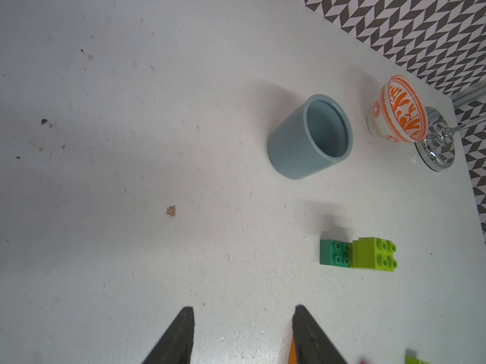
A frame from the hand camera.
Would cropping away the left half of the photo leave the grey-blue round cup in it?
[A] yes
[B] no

[A]

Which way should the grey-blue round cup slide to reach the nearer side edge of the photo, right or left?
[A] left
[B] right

[B]

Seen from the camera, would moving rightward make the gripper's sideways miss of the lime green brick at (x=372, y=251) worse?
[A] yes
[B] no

[B]

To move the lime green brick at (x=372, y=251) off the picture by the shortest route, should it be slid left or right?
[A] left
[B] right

[B]

